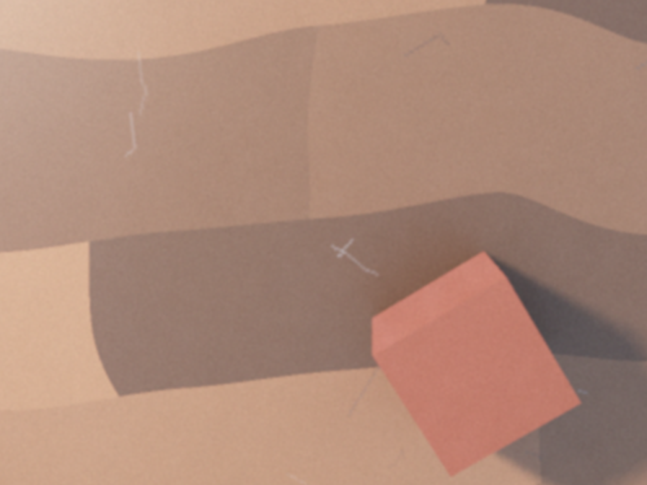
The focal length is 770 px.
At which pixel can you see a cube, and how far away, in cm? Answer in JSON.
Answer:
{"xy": [470, 363], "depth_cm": 19.8}

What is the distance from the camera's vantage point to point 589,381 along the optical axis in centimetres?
23.8

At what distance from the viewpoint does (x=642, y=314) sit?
0.233 metres

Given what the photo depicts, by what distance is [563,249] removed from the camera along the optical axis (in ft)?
0.761

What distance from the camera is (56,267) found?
24.3cm

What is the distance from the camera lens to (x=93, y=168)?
0.237m
